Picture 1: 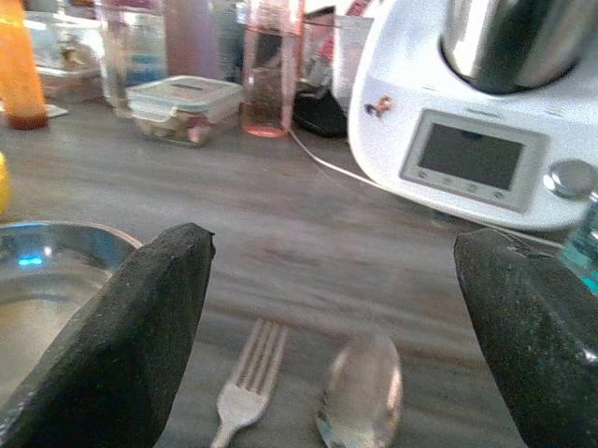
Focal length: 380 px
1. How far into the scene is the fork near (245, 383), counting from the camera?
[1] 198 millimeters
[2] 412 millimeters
1
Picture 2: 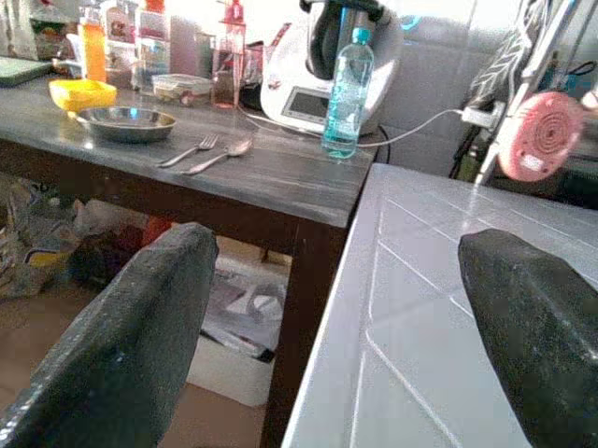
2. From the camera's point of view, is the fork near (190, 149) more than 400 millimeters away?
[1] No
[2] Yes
2
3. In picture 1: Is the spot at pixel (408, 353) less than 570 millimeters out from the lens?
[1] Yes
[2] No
1
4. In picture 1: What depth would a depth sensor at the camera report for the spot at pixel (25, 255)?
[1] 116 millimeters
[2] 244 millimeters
2
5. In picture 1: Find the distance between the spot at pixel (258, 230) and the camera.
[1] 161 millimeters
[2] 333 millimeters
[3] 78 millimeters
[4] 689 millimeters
2
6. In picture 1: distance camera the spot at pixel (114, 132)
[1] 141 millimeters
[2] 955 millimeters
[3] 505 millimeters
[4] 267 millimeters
3
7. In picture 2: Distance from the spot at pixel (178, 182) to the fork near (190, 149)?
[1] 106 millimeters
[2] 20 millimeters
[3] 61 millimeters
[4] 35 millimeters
1
